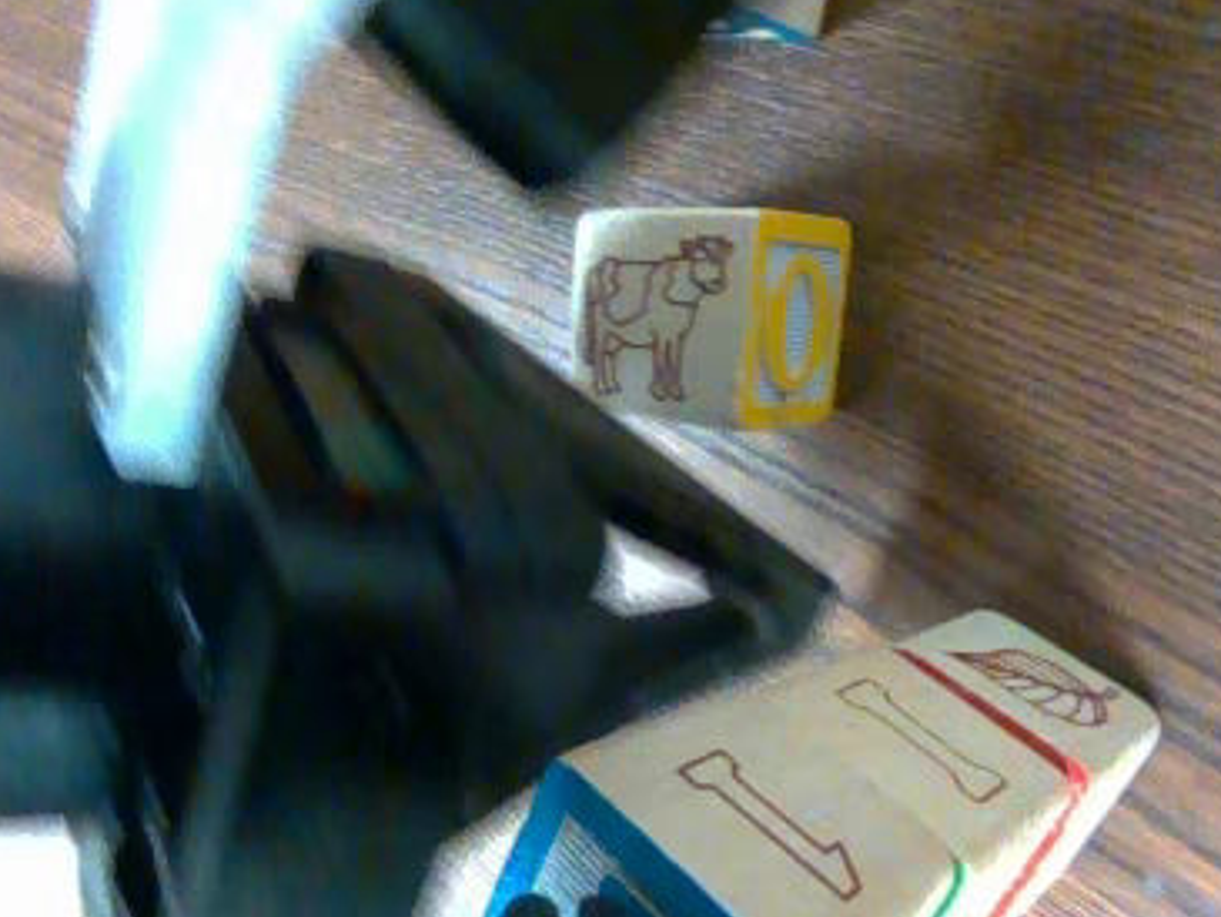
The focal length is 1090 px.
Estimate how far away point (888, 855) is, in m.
0.103
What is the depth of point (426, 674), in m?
0.081
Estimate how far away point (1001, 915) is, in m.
0.142
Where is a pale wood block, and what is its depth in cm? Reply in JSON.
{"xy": [710, 286], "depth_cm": 15.0}
